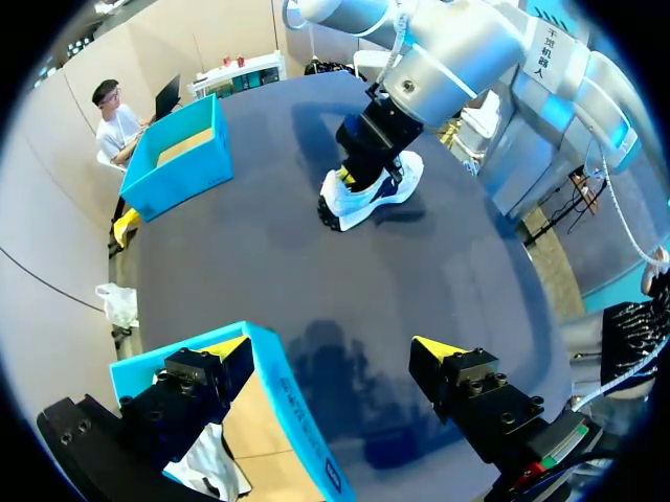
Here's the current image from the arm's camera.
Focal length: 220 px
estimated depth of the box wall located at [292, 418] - 21.2 cm.
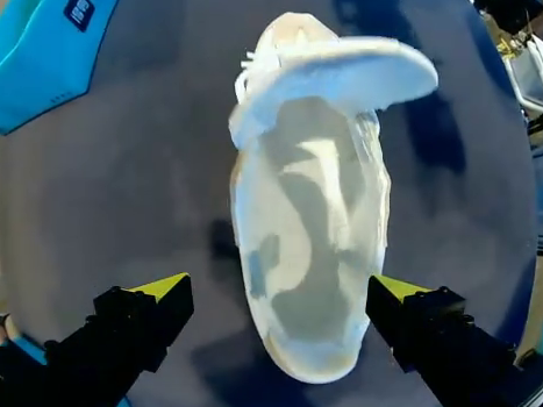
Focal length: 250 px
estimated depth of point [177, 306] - 9.3 cm.
